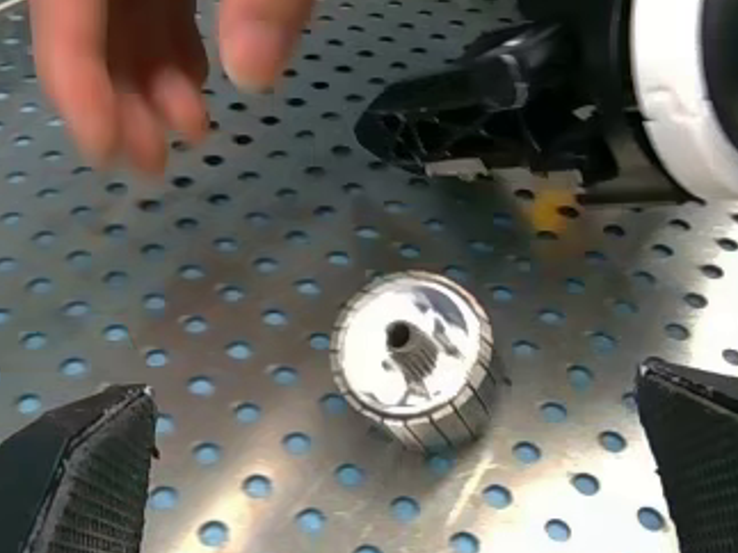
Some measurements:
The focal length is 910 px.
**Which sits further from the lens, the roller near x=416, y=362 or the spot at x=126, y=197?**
the spot at x=126, y=197

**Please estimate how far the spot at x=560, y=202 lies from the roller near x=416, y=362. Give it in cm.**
about 9.7 cm

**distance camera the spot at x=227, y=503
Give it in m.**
about 0.205 m

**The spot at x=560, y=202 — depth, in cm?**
about 28.9 cm

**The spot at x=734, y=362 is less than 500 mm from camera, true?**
yes

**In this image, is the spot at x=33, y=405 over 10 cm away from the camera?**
yes

